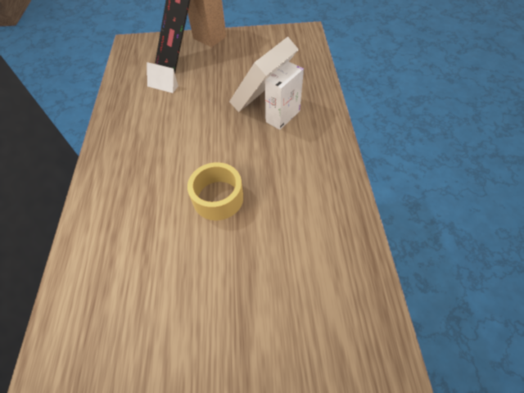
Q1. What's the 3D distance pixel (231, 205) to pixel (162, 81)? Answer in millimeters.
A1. 400

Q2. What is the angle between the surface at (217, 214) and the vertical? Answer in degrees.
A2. 0

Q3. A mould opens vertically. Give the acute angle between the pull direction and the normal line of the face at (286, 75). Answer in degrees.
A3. 0

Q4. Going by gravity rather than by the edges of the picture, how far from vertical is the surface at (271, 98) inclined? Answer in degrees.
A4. 0

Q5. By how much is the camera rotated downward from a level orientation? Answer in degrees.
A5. 57

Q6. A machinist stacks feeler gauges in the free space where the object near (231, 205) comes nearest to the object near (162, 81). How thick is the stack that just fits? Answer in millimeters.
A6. 279

